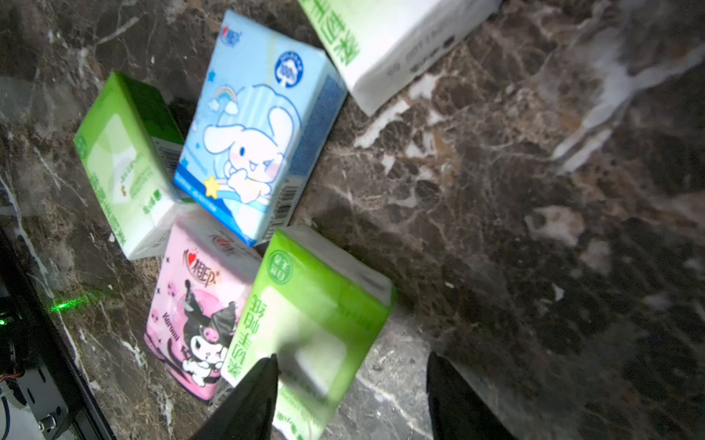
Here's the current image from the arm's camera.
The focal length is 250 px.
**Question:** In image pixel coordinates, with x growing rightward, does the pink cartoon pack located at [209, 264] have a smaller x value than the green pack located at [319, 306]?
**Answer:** yes

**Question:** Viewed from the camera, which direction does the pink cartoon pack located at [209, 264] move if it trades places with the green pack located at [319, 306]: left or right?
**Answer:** right

